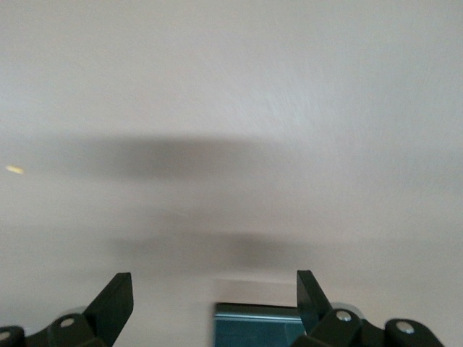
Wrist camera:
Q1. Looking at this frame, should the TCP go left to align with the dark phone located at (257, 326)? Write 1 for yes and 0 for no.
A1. 0

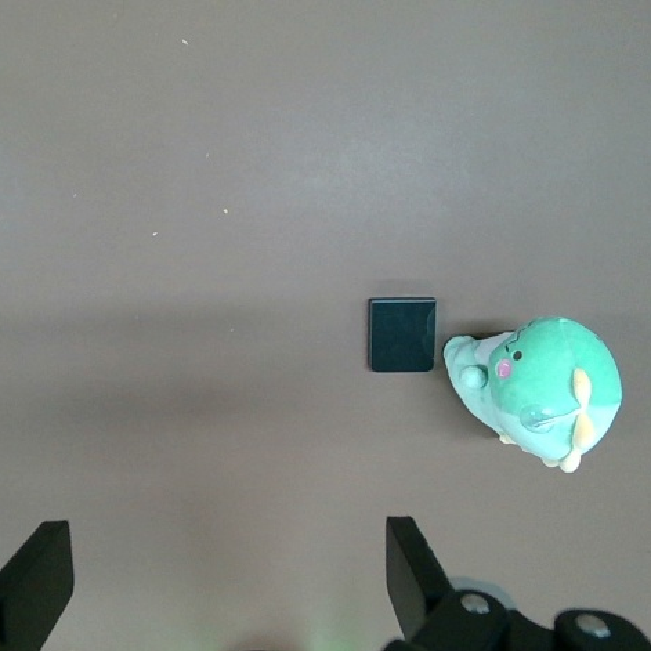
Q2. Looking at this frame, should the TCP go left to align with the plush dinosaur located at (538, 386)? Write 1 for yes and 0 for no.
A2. 0

